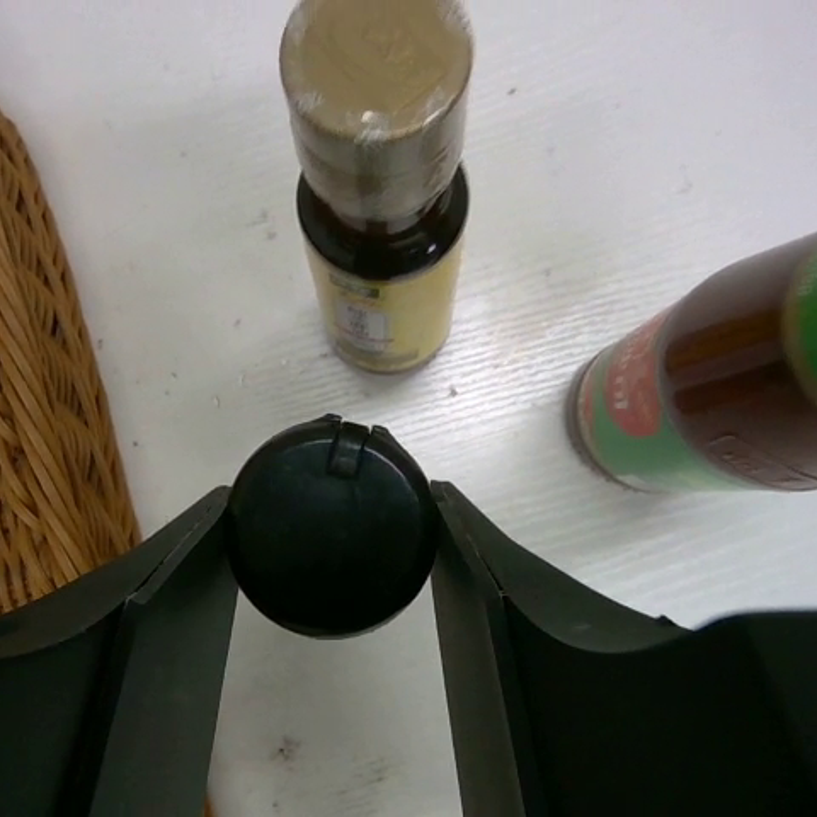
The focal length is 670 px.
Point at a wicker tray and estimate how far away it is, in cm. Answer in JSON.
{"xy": [14, 424], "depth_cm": 18.6}
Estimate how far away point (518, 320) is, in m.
0.242
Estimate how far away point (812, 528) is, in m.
0.228
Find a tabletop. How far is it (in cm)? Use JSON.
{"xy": [625, 171], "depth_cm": 24.7}
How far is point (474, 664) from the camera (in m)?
0.092
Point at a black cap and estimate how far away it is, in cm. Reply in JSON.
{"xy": [332, 526], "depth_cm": 12.8}
